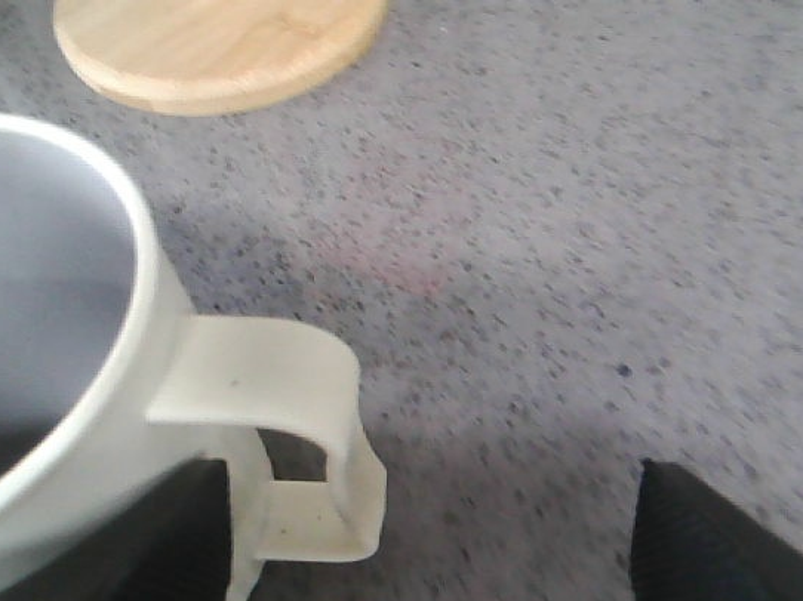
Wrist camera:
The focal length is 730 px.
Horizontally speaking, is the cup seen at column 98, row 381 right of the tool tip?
No
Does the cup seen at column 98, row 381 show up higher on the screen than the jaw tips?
Yes
